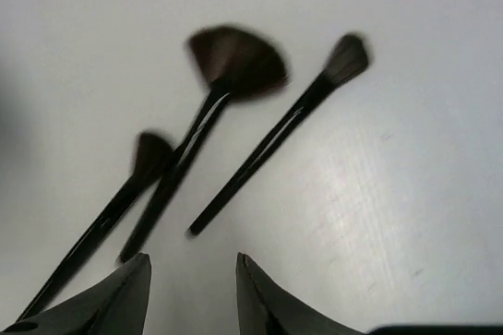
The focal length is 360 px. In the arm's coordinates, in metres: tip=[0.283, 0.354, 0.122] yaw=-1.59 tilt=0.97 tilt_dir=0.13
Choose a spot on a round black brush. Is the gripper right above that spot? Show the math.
Round black brush: pixel (348, 60)
Spot straight below the gripper: (230, 256)
Offset right in the image ≈ 0.079 m
Offset up in the image ≈ 0.129 m
Image right, in the arm's axes = (cos(yaw), sin(yaw)) = (cos(-1.59), sin(-1.59)) = (-0.019, -1.000)
Image up, in the arm's axes = (-sin(yaw), cos(yaw)) = (1.000, -0.019)
Move = offset right * image right + offset up * image up = 0.079 * (-0.019, -1.000) + 0.129 * (1.000, -0.019) = (0.127, -0.081) m
New position = tip + move = (0.283, 0.354) + (0.127, -0.081) = (0.410, 0.273) m
Distance to move = sqrt(0.127^2 + (-0.081)^2) = 0.151 m
Lined up (within 0.02 m)? 0.151 >= 0.02, so no
